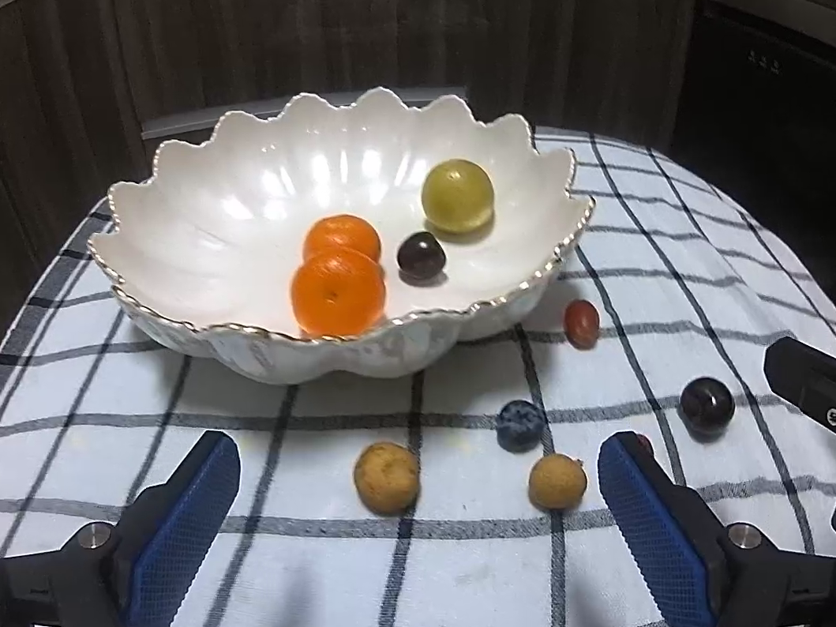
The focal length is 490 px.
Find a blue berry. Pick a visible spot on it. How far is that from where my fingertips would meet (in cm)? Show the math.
Where the fingertips would meet: pixel (416, 431), depth ≈ 13.1 cm
Blue berry: pixel (521, 426), depth ≈ 19.7 cm
Ahead = object depth - fingertip depth = 19.7 - 13.1 = 6.6 cm
Right of the fingertips ≈ 4.4 cm
Down from the fingertips ≈ 1.6 cm
Total distance = √(ahead² + right² + down²) = √(6.6² + 4.4² + 1.6²) = 8.1 cm
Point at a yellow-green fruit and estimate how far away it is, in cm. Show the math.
Position in the image: (458, 197)
Edge pixels: (421, 202), (494, 199)
Size in the image = √((494 - 421)² + (202 - 199)²) = 73 px
True size ≈ 4.6 cm
Depth = focal length × true size / size in the image = 490 × 4.6 / 73 = 30.9 cm
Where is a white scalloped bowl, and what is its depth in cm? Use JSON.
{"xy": [346, 354], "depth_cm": 17.6}
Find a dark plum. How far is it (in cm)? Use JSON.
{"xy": [706, 406], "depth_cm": 19.0}
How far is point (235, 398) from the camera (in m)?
0.223
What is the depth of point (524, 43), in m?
0.707
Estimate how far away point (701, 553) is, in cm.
6.4
